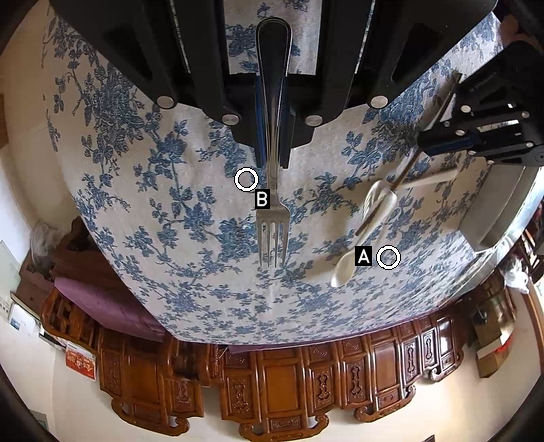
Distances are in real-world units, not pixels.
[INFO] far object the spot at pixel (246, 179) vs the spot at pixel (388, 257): The spot at pixel (388, 257)
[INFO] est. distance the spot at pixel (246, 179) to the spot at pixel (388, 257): 237 mm
